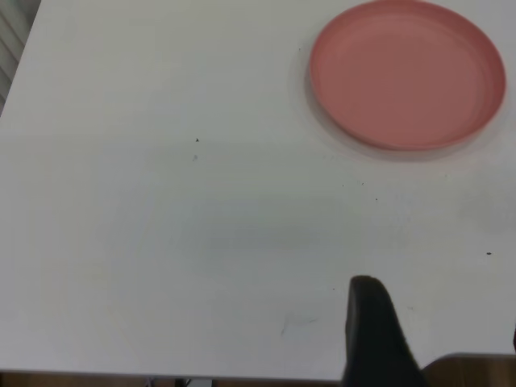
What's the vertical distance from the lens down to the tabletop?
Roughly 43.6 cm

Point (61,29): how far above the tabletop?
Roughly 0.0 cm

